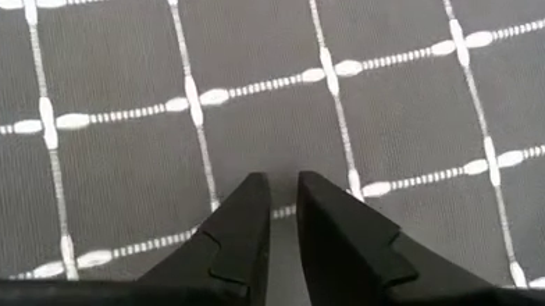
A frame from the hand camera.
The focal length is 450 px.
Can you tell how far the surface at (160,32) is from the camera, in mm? 113
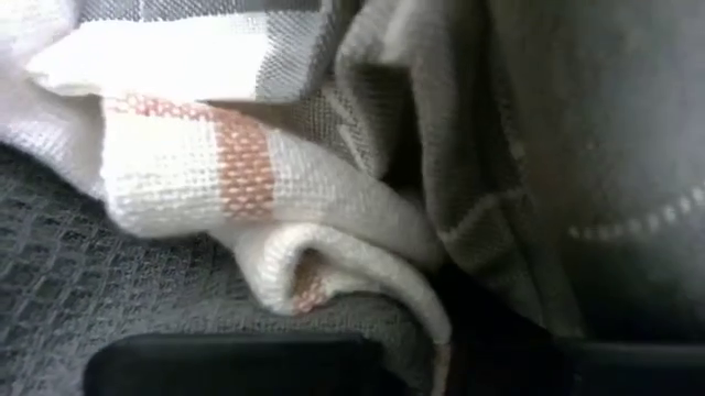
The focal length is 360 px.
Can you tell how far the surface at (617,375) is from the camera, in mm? 35
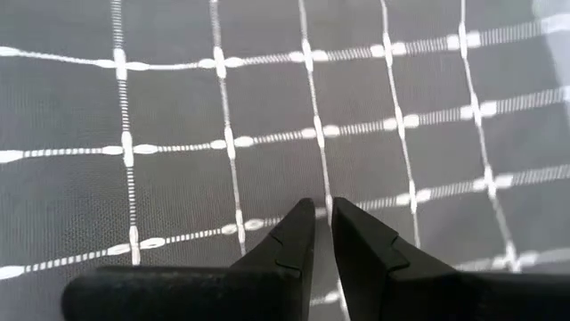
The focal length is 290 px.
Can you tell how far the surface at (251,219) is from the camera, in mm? 111
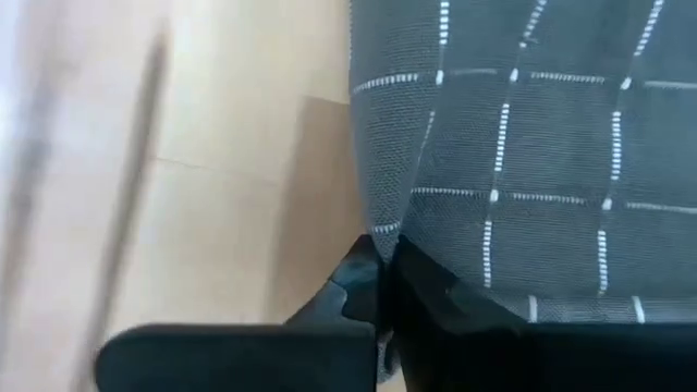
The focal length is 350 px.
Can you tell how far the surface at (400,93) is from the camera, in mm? 97
